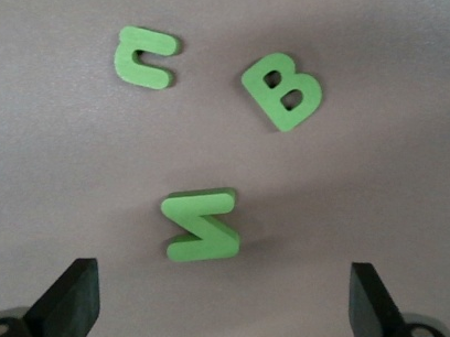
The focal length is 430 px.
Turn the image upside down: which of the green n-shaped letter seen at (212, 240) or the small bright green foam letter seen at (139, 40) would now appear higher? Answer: the green n-shaped letter
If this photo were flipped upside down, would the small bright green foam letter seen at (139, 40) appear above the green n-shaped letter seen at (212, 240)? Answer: no
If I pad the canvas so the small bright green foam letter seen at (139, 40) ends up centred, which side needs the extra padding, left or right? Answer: left
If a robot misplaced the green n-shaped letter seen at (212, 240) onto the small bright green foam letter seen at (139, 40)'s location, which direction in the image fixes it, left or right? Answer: right
